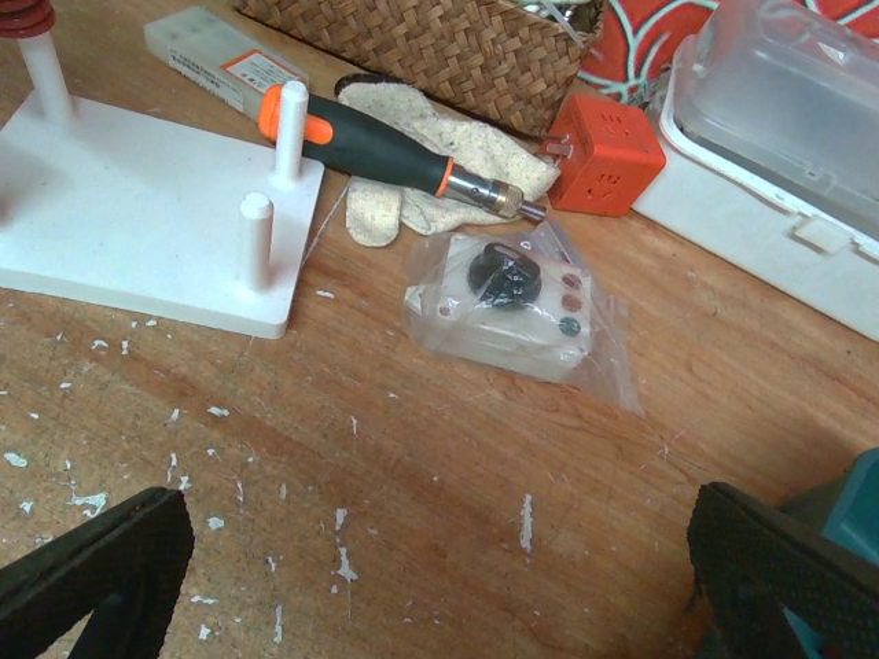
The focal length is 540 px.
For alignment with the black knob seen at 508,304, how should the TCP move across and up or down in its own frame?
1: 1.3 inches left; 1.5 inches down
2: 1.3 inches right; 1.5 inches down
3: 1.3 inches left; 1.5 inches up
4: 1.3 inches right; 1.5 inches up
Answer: 2: 1.3 inches right; 1.5 inches down
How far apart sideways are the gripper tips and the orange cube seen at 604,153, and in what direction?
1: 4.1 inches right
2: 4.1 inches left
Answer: 1: 4.1 inches right
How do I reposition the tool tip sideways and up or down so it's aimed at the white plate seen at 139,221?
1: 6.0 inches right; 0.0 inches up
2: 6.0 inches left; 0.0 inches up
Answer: 2: 6.0 inches left; 0.0 inches up
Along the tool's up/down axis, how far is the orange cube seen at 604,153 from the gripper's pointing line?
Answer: 0.7 inches up
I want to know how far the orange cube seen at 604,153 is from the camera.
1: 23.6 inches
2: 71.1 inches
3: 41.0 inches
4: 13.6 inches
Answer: 4: 13.6 inches
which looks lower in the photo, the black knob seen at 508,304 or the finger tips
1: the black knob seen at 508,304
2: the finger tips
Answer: 2: the finger tips
